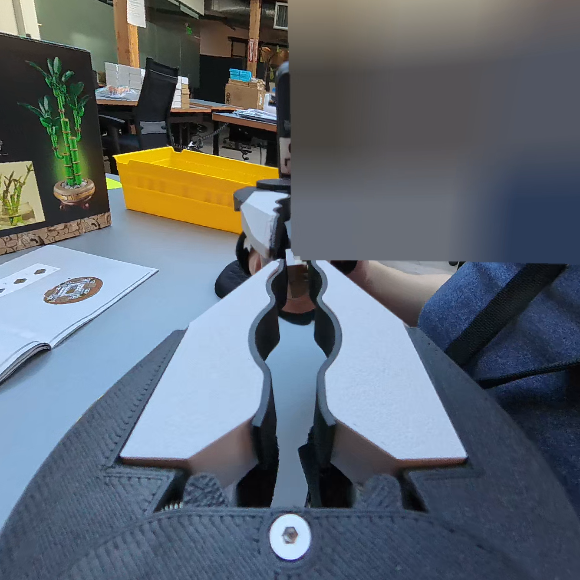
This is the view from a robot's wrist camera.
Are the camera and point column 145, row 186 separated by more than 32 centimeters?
Yes
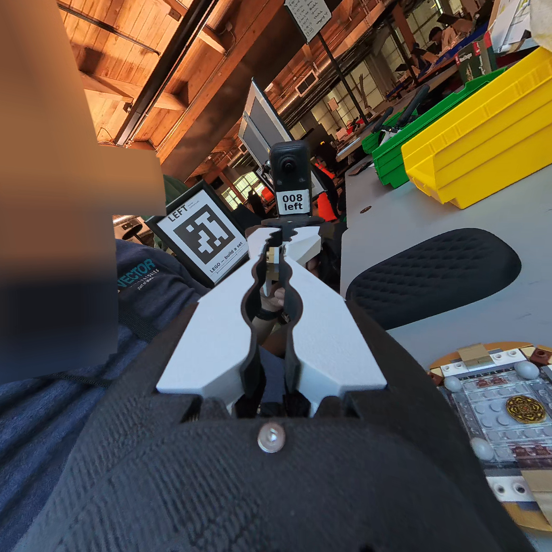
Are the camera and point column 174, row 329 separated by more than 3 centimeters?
Yes
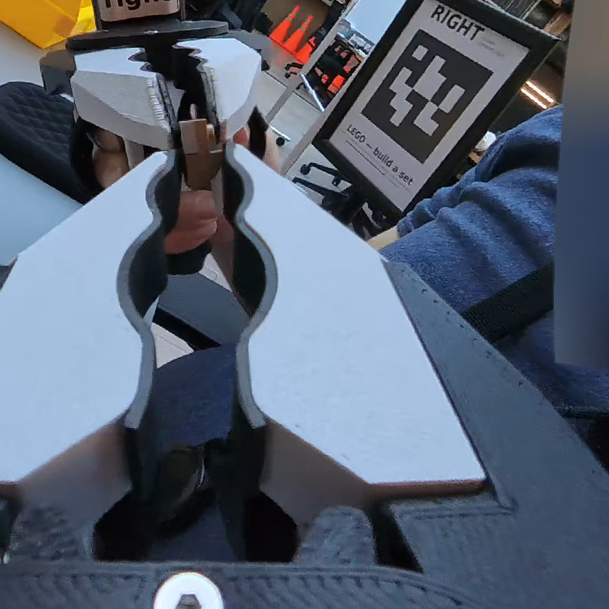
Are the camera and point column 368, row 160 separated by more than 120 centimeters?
No
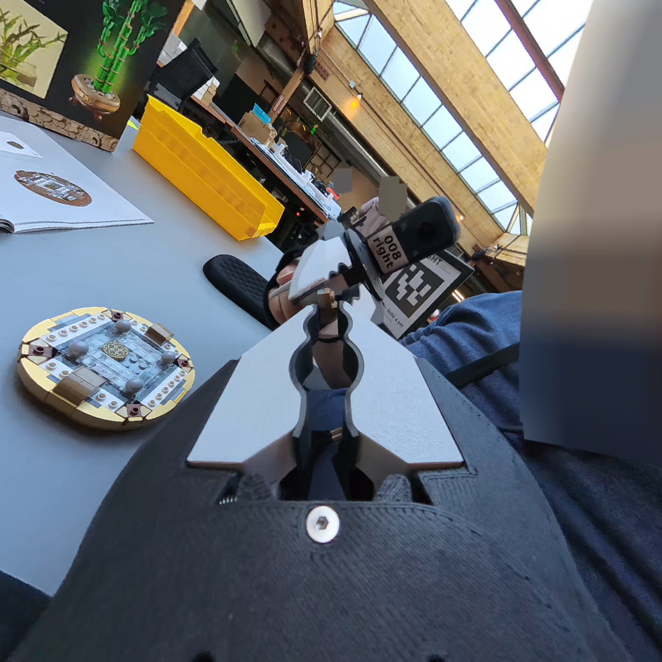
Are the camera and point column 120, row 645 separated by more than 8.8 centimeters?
No
